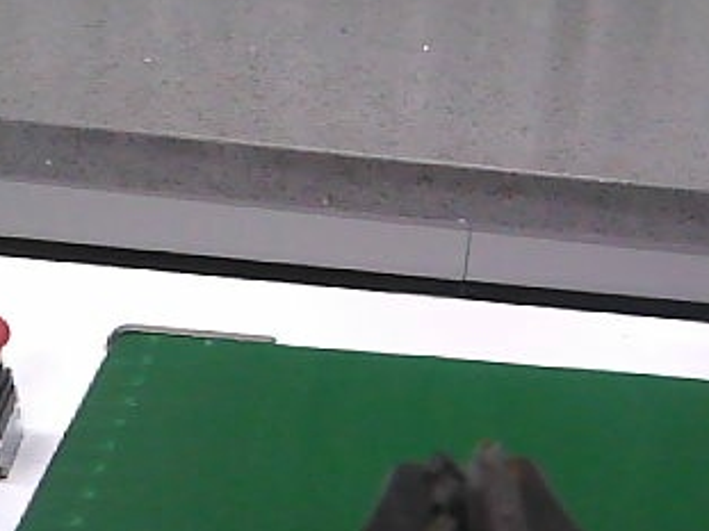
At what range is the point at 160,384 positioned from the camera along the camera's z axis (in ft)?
1.677

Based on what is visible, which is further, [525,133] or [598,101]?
[598,101]

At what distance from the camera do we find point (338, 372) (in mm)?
524

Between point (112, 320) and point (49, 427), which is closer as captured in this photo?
point (49, 427)

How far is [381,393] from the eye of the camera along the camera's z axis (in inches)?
20.14

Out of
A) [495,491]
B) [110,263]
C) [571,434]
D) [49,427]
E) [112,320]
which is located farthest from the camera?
[110,263]

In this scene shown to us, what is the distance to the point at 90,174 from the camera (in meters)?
0.693

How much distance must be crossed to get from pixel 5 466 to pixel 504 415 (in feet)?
0.799

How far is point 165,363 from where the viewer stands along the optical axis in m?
0.524

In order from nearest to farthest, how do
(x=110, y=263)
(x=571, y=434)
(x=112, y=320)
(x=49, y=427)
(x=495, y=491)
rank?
(x=495, y=491)
(x=571, y=434)
(x=49, y=427)
(x=112, y=320)
(x=110, y=263)

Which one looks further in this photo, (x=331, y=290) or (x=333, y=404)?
(x=331, y=290)

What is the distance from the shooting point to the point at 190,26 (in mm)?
825

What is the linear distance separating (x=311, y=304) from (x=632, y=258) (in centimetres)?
20.1

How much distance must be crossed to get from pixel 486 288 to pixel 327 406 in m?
0.235

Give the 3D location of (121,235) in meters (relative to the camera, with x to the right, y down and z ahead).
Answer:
(-0.145, -0.019, 0.721)

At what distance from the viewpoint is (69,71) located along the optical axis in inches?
29.21

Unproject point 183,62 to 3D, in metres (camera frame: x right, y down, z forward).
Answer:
(-0.113, -0.136, 0.764)

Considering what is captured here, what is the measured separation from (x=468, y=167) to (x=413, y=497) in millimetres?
554

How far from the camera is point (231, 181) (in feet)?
2.233

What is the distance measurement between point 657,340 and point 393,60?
27.6 centimetres

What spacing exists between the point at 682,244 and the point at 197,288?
29.9 cm

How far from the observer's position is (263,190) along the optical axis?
682 mm

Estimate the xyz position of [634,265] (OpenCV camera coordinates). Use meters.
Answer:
(0.174, 0.000, 0.682)
